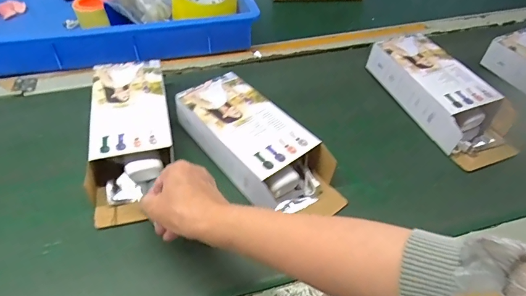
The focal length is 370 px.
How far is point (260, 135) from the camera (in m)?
0.47
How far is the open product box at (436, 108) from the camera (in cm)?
57.9
